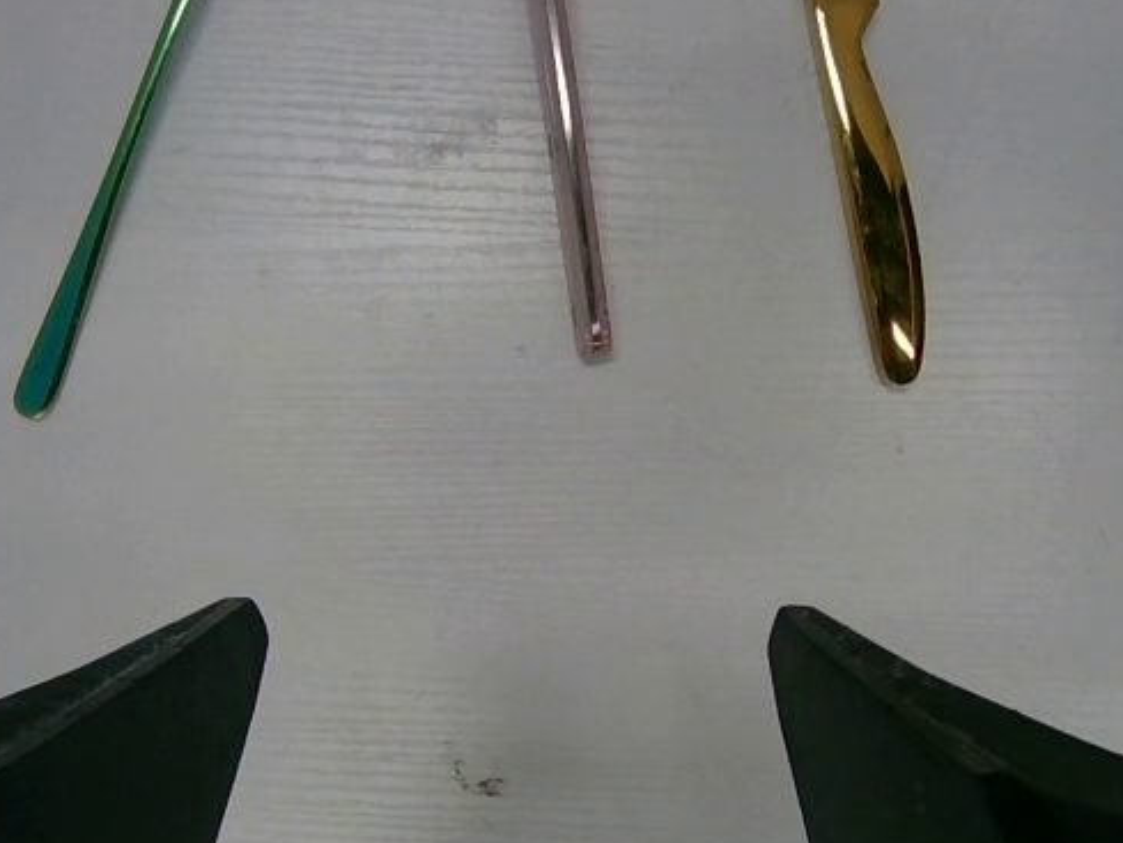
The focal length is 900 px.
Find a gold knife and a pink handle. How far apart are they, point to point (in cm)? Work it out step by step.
Gold knife: pixel (869, 187), depth ≈ 24.6 cm
Pink handle: pixel (570, 161), depth ≈ 24.8 cm
Difference in the image plane ≈ 8.3 cm
Depth difference = 24.8 - 24.6 = 0.2 cm
Distance = √(difference in the image plane² + depth difference²) = √(8.3² + 0.2²) = 8.3 cm
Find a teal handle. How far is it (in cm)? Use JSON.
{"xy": [99, 230], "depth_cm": 25.2}
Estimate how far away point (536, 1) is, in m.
0.242
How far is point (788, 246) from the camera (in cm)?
25.1
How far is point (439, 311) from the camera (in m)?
0.254
